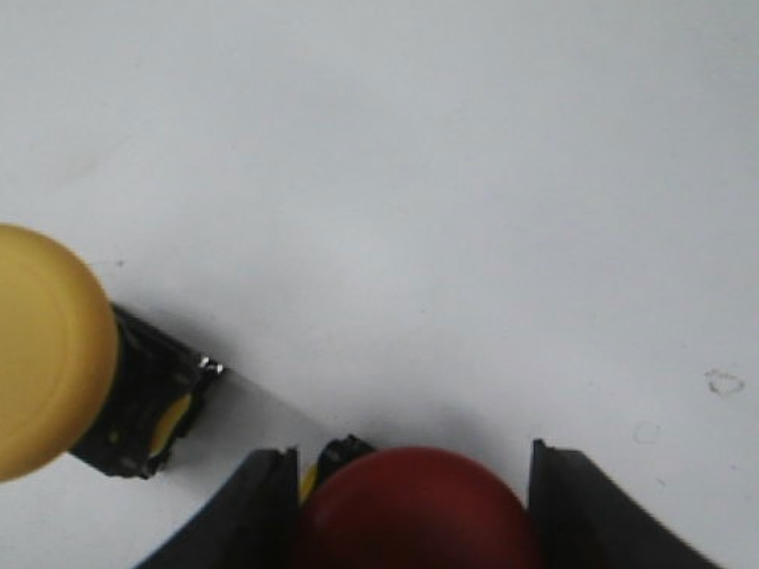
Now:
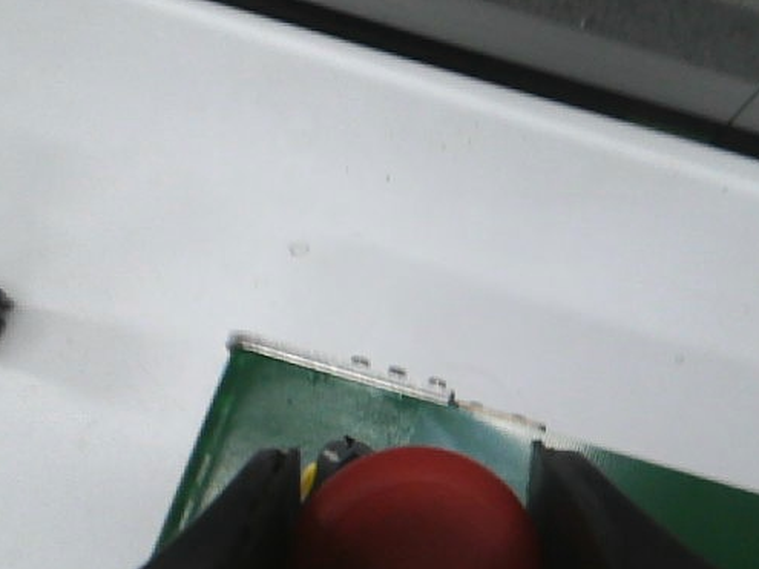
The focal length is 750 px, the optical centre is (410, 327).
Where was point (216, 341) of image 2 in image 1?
hidden
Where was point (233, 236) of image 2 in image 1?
[615, 339]
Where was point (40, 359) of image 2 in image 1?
hidden
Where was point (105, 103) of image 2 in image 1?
[439, 37]
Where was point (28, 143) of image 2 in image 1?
[301, 83]
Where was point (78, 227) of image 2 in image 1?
[358, 259]
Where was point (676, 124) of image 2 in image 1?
out of view
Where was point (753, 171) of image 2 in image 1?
out of view
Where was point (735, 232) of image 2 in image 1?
out of view
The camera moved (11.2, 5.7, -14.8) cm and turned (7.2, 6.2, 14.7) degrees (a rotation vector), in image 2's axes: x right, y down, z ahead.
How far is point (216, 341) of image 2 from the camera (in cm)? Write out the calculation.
Same point in image 1: hidden, so can't triangulate
Depth by eye ~ 32.3 cm
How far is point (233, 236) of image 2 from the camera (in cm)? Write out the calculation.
Same point in image 1: (615, 339)
Lens distortion: small
With the camera's turn undone = (615, 339) rotated by (-7.2, -6.2, -14.7) degrees = (540, 390)
Shift in x = 540 - 233 = 307 px
Pixels from centre = 540 - 410 = 130 px
Depth = (focal length * move right - pixels from centre * move ahead) / shift = (750 * 11.2 - 130 * (-14.8)) / 307 = (8400 - (-1924)) / 307 = 10324 / 307 = 33.6 cm
